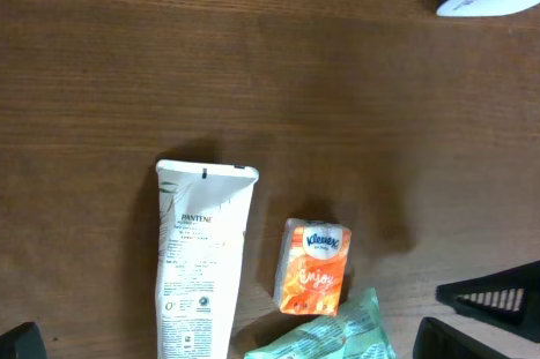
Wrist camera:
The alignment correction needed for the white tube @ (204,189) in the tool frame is 0.8 inches left and 1.3 inches down.
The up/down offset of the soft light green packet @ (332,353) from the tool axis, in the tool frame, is 6.8 inches down.
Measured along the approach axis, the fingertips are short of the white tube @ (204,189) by 6.9 inches.
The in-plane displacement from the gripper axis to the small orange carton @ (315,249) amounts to 2.6 inches right and 3.5 inches down.
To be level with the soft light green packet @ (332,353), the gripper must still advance 6.2 inches.
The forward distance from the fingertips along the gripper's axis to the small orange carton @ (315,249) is 7.2 inches.
